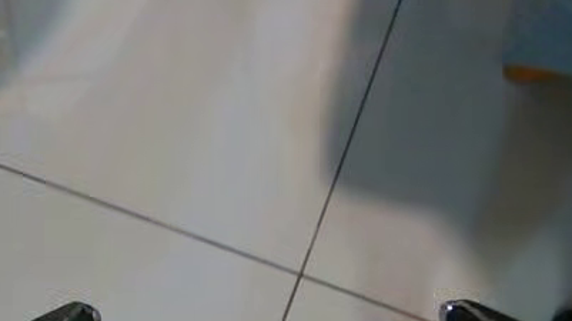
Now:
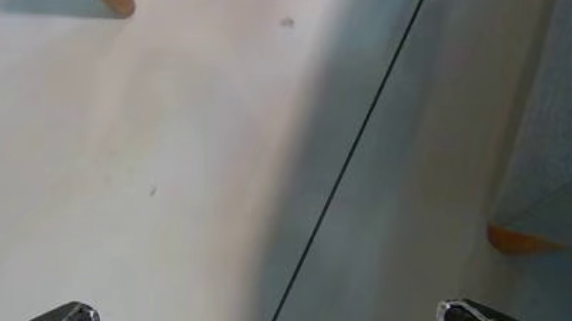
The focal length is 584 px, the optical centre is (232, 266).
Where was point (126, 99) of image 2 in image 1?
out of view
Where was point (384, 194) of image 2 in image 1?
[422, 50]
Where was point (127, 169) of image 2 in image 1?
[223, 55]
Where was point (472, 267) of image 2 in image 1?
[492, 98]
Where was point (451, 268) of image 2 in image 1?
[476, 101]
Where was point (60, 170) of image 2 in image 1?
[172, 63]
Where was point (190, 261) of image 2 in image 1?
[279, 120]
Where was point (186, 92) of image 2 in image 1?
out of view
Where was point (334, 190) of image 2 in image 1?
[383, 51]
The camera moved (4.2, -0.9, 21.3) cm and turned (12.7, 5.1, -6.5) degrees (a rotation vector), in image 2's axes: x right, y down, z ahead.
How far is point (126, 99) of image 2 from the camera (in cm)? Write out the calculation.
Match in image 1: out of view, so can't triangulate
Depth ≈ 56.6 cm
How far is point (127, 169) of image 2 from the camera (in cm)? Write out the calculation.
Match in image 1: (223, 55)
Lens distortion: small
Without the rotation = (223, 55) rotated by (-12.7, -5.1, 6.5) degrees = (188, 189)
Shift in x = 188 - 127 = 61 px
Pixels from centre = 188 - 232 = -44 px
Depth = (focal length × move right - pixels from centre × move ahead) / shift = (584 × 4.2 - (-44) × 21.3) / 61 = (2452.8 - (-937.2)) / 61 = 3390 / 61 = 55.6 cm
